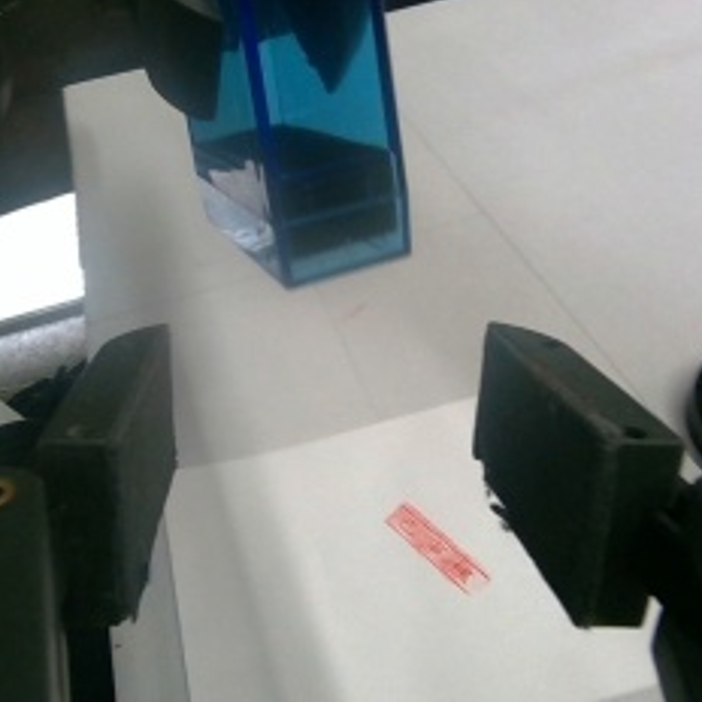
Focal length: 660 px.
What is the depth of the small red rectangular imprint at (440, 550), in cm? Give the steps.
Real size ≈ 3.5 cm
Endpoints: (394, 509), (480, 585)
Size in the image = sqrt((480 - 394)^2 + (585 - 509)^2) = 115 px
Distance = focal length * real size / size in the image = 660 * 3.5 / 115 = 20.1 cm
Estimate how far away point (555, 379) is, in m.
0.08
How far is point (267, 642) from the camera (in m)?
0.20
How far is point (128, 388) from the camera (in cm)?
8.3
